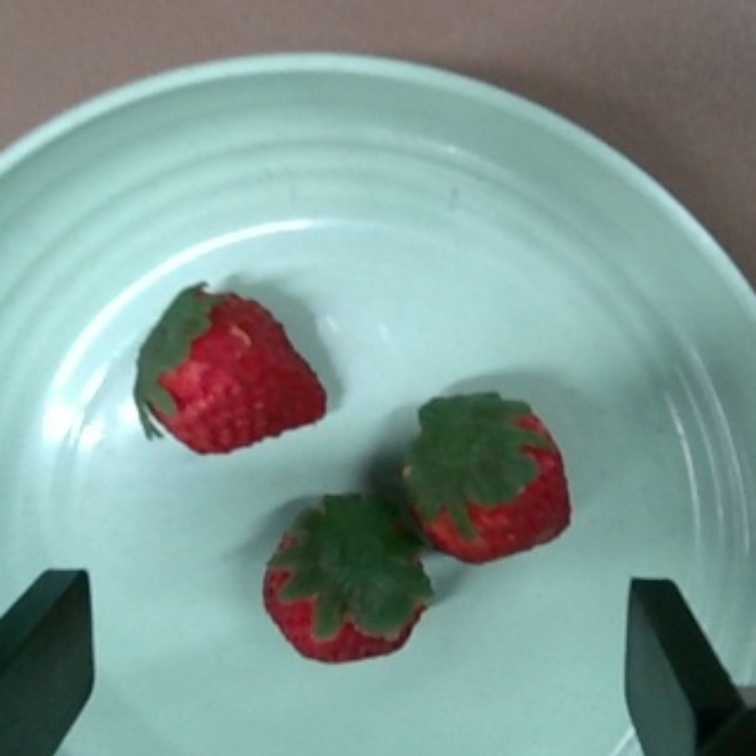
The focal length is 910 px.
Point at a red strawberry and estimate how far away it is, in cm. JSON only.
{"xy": [226, 381], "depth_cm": 16.6}
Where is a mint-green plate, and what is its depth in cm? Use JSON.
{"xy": [444, 240], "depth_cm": 18.5}
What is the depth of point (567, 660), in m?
0.192
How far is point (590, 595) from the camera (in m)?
0.190
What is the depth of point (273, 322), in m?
0.178
